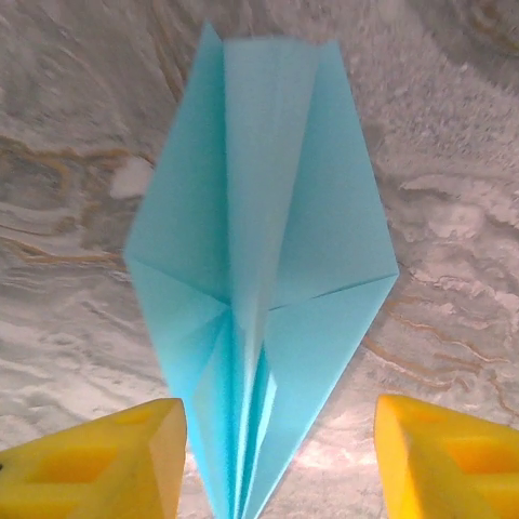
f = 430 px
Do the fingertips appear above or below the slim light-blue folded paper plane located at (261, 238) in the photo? The fingertips appear below the slim light-blue folded paper plane located at (261, 238) in the photo.
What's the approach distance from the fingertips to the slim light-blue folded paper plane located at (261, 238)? 66 mm or so.
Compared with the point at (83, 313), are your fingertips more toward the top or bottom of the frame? The fingertips are closer to the bottom edge than the point at (83, 313).
